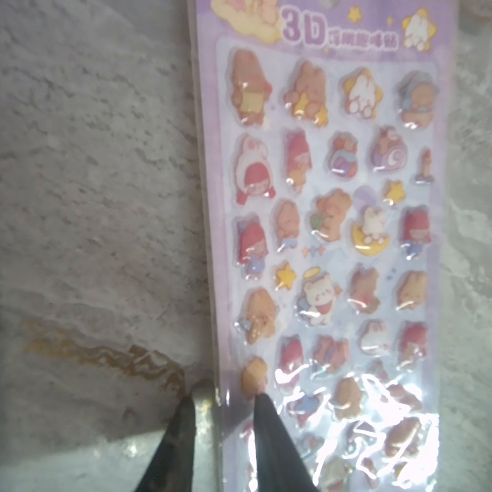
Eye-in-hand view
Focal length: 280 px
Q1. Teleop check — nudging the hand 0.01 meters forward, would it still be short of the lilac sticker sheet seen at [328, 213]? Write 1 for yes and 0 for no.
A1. 1

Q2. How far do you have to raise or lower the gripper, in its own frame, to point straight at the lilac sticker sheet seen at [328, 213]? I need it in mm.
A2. Up: 55 millimeters

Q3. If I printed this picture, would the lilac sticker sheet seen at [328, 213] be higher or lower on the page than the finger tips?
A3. Higher

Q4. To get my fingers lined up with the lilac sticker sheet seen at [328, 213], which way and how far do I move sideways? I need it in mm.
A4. Right: 37 millimeters

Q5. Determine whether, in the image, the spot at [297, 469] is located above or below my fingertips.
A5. Below

